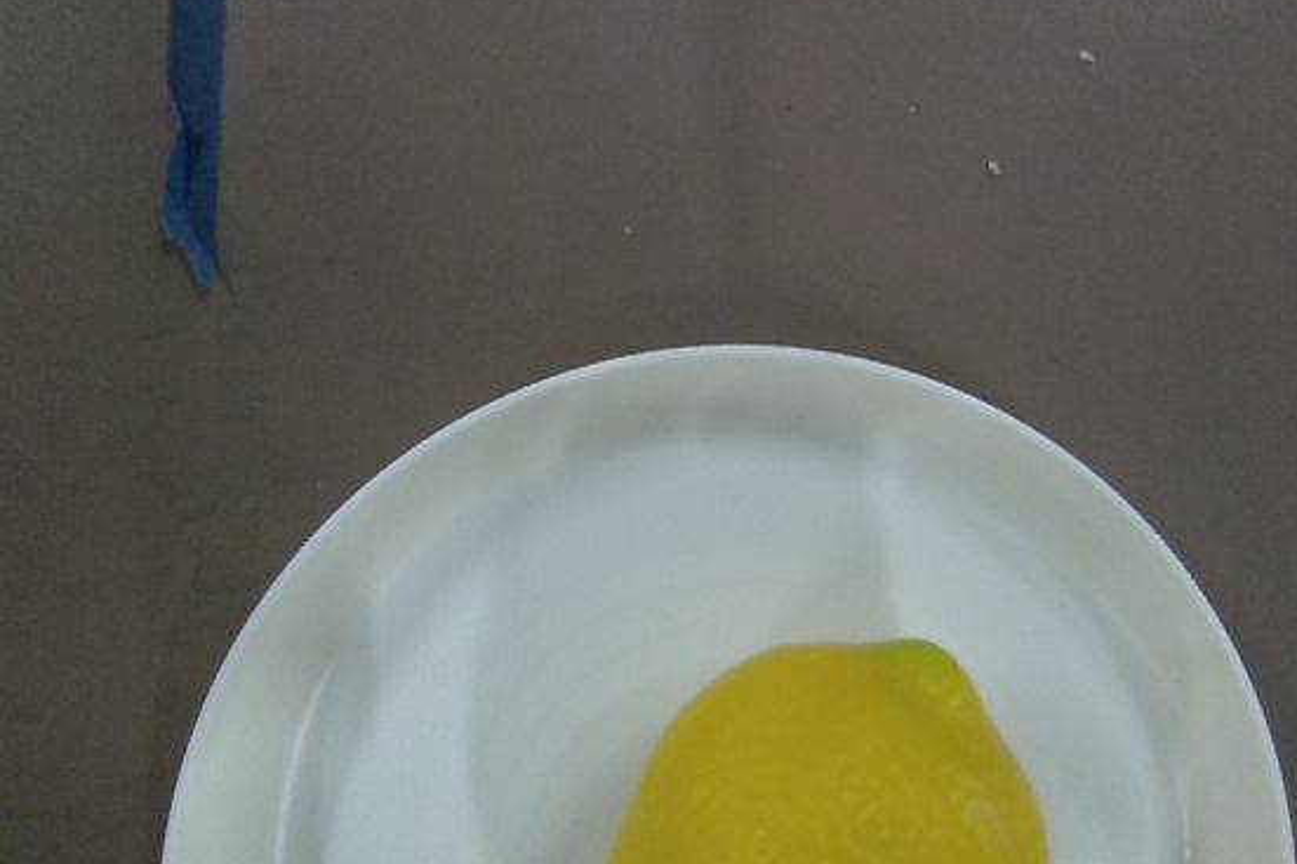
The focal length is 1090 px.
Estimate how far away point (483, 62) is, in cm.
20.0
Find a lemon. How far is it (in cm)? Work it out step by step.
Pixel: (834, 799)
Endpoints: (636, 793), (1032, 793)
Size in the image = 1032 − 636 = 396 px
True size ≈ 5.6 cm
Depth = focal length × true size / size in the image = 1090 × 5.6 / 396 = 15.4 cm
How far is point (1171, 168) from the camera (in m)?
0.205
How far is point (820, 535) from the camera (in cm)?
19.6
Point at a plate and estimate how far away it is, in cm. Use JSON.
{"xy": [441, 700], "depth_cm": 19.1}
